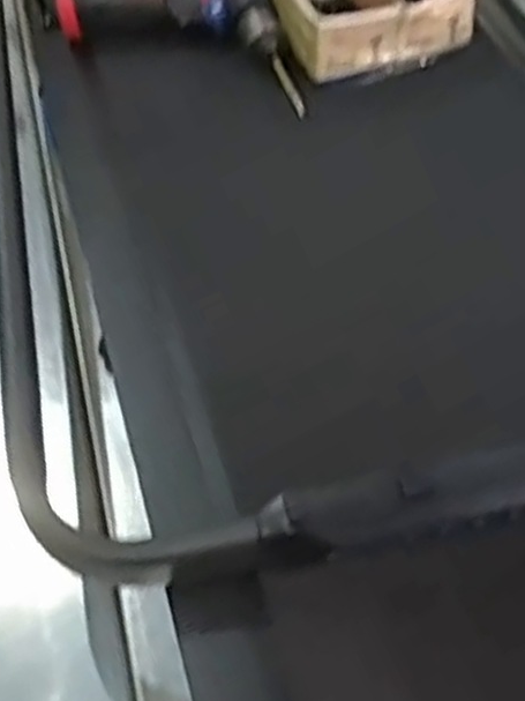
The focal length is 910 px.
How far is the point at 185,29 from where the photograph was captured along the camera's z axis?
2.989 feet

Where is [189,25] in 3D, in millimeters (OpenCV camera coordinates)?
(-68, -313, 910)

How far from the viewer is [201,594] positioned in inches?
20.56

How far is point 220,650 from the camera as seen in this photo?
0.50 m

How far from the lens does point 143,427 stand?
631 mm

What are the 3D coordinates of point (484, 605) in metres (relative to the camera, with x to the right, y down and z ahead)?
(0.131, 0.151, 0.521)

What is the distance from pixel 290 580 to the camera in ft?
1.73

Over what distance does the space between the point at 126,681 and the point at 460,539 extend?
0.746 ft

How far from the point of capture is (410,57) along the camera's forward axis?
2.909 feet

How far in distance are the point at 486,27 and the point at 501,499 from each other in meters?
0.60

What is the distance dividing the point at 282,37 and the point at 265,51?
0.103 ft

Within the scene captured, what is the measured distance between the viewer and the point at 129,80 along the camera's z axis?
2.836 feet

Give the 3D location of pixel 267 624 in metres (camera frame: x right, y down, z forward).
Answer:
(0.003, 0.158, 0.516)

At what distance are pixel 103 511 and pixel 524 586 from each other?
0.30 meters

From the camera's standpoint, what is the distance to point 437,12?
2.831ft

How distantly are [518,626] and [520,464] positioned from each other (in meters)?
0.10

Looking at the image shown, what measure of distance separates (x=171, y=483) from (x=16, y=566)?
0.13 meters

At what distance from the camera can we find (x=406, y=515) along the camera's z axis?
1.748 feet
